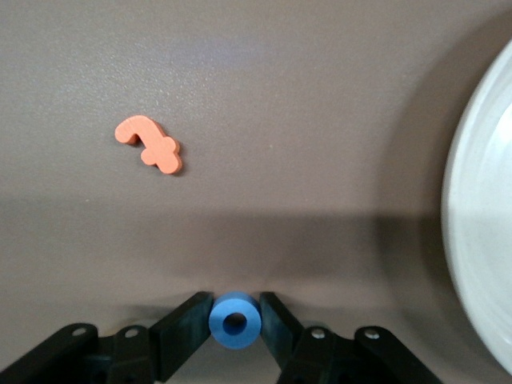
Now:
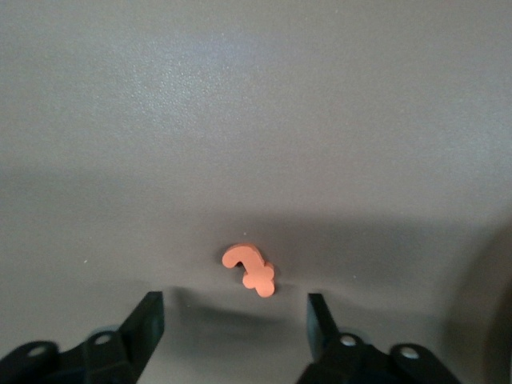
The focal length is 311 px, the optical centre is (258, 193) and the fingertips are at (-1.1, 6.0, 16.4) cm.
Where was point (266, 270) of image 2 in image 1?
[166, 141]
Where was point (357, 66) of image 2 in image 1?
out of view
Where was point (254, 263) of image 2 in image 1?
[152, 134]
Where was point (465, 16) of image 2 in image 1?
out of view
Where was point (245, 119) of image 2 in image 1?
out of view
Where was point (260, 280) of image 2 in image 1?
[160, 153]
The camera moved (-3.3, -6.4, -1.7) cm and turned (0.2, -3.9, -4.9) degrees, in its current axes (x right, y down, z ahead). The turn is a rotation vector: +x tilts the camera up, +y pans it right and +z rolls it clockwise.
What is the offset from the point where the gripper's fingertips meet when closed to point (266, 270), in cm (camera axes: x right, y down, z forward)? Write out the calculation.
Same point in image 1: (166, 141)
Lens distortion: small
With the camera's turn undone = (166, 141) rotated by (-0.2, 3.9, 4.9) degrees = (193, 136)
Shift in y = 136 - 270 = -134 px
Pixels from centre = 136 - 193 = -57 px
Depth = (focal length · move down - pixels from centre · move ahead) / shift = (311 · (-6.4) - (-57) · (-1.7)) / (-134) = (-1990.4 - 96.9) / (-134) = -2087.3 / (-134) = 15.6 cm
Right of the camera = (x - centre x) · depth / focal length = (266 - 258) · 15.6 / 311 = 0.4 cm
Down from the camera = (y - centre y) · depth / focal length = (270 - 193) · 15.6 / 311 = 3.9 cm
From the fingertips = (right, down, depth) - fingertips = (0.4, 3.9, 15.6) - (-1.1, 6.0, 16.4) = (1.5, -2.1, -0.8) cm
Would the fingertips close on that exact spot? no
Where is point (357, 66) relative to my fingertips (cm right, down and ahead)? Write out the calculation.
Same point in image 1: out of view, so can't triangulate
Depth by eye ≈ 15.1 cm
Right of the camera = (x - centre x) · depth / focal length = (357 - 258) · 15.1 / 311 = 4.8 cm
Down from the camera = (y - centre y) · depth / focal length = (66 - 193) · 15.1 / 311 = -6.2 cm
From the fingertips = (right, down, depth) - fingertips = (4.8, -6.2, 15.1) - (-1.1, 6.0, 16.4) = (5.9, -12.2, -1.3) cm
Would the fingertips close on that exact spot? no
